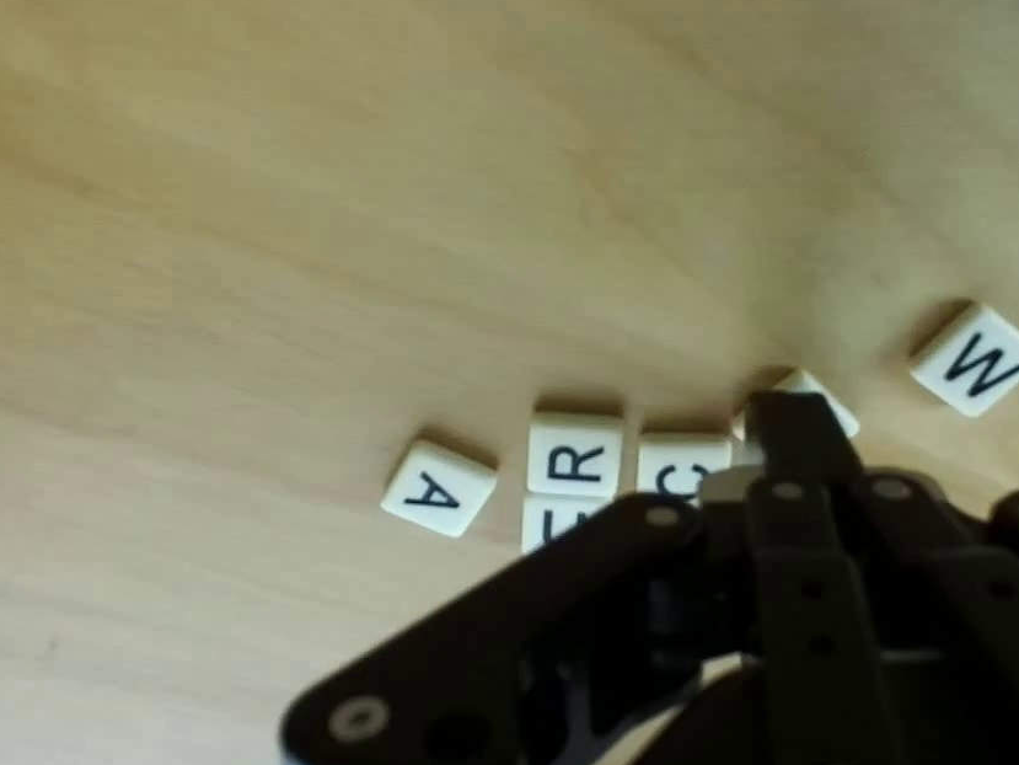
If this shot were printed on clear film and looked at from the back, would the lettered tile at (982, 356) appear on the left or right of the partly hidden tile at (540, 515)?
Left
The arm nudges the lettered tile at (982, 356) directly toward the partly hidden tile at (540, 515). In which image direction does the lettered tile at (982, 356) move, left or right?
Left
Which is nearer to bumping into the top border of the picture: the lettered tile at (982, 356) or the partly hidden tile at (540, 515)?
The lettered tile
